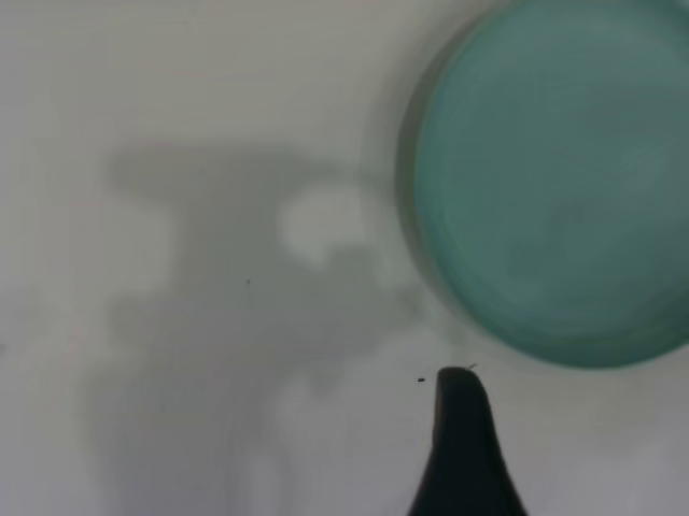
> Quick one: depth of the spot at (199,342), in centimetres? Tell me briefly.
Somewhere near 33.7 centimeters.
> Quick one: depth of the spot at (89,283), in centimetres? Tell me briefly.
Somewhere near 32.6 centimeters.
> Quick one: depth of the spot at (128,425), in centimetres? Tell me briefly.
Somewhere near 33.5 centimeters.
